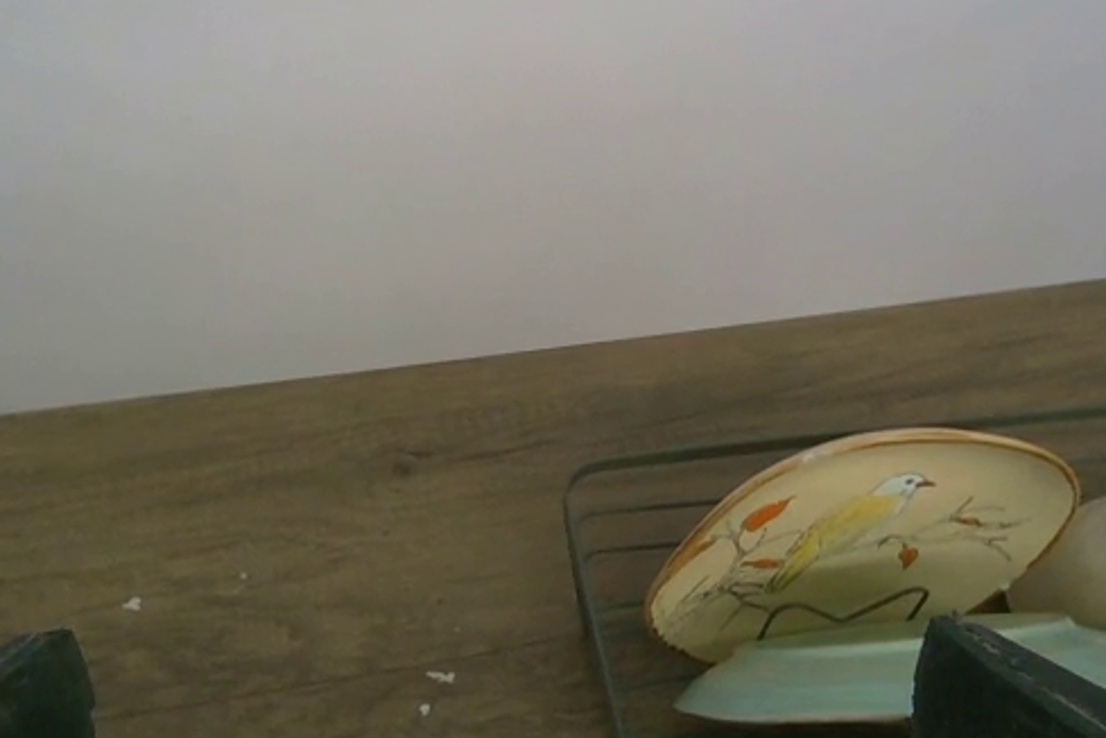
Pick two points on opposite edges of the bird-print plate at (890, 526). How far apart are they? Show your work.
Physical span ≈ 18.9 cm
Edges: (659, 574), (1078, 489)
Apparent span = √((1078 - 659)² + (574 - 489)²) = 428 px
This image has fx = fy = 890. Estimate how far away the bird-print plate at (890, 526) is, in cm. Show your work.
Distance = focal length × physical span / apparent span = 890 × 18.9 / 428 = 39.3 cm
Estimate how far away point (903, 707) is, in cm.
30.2
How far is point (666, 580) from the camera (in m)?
0.41
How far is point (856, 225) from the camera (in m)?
0.63
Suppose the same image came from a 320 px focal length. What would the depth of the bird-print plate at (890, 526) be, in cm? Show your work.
Distance = focal length × physical span / apparent span = 320 × 18.9 / 428 = 14.1 cm
